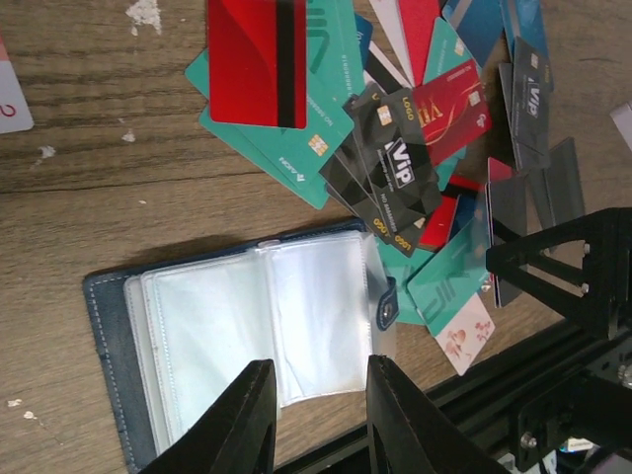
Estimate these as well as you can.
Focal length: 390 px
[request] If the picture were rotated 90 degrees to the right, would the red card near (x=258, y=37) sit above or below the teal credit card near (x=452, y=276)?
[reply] Above
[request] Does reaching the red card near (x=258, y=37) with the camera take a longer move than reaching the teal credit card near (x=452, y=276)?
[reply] No
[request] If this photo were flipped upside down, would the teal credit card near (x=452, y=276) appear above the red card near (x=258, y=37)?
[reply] Yes
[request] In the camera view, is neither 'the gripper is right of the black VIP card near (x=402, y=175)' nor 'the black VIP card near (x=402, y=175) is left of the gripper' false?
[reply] No
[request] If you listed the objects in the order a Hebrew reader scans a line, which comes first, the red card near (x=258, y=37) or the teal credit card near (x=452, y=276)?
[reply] The teal credit card
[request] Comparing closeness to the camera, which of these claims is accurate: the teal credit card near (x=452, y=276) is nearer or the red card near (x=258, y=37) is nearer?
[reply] The red card is nearer
